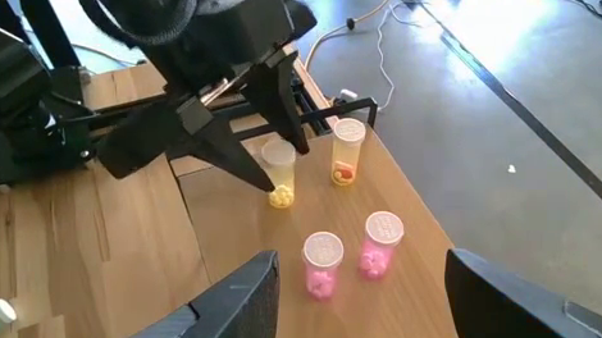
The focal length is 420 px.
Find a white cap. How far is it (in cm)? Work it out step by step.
Location: (323, 250)
Opposite edges: (302, 250), (342, 250)
Span in the image = 342 - 302 = 40 px
Actual span ≈ 2.6 cm
Depth = focal length * actual span / span in the image = 420 * 2.6 / 40 = 27.3 cm
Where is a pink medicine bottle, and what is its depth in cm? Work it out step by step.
Location: (382, 225)
Opposite edges: (363, 242), (395, 248)
Span in the image = sqrt((395 - 363)^2 + (248 - 242)^2) = 33 px
Actual span ≈ 2.2 cm
Depth = focal length * actual span / span in the image = 420 * 2.2 / 33 = 28.0 cm
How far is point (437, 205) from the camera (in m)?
1.57
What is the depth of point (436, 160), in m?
1.70
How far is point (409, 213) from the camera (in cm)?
36.7
